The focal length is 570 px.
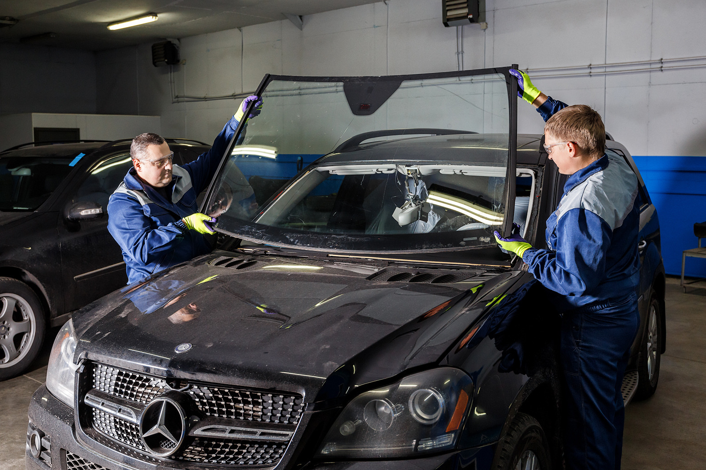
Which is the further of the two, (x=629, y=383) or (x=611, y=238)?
(x=629, y=383)

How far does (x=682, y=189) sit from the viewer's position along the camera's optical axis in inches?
266

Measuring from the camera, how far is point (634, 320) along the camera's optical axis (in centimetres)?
203

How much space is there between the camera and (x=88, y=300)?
431cm

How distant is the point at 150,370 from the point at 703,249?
6.31 metres

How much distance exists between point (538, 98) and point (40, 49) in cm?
1394

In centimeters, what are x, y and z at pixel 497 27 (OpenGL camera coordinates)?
(198, 287, -778)

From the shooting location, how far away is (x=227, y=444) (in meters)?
1.49

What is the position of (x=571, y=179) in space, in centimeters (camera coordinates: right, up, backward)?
(75, 19, -195)

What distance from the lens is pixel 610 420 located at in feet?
6.64

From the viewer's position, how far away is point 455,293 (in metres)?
1.79

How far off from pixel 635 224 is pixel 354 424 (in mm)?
1225

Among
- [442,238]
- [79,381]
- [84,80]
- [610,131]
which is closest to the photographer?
[79,381]

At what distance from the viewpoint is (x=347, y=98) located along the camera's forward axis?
7.98 ft

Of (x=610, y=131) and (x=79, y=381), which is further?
(x=610, y=131)

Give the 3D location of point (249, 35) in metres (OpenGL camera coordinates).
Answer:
(-1.96, 3.79, -10.70)

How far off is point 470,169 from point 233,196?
1026 mm

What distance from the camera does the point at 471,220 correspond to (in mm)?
2084

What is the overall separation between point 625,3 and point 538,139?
5.10 m

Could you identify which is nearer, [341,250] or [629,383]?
[341,250]

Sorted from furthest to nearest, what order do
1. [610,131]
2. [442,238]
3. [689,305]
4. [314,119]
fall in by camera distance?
1. [610,131]
2. [689,305]
3. [314,119]
4. [442,238]

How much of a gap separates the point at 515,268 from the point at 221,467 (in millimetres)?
1183

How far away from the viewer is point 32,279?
3.96 metres
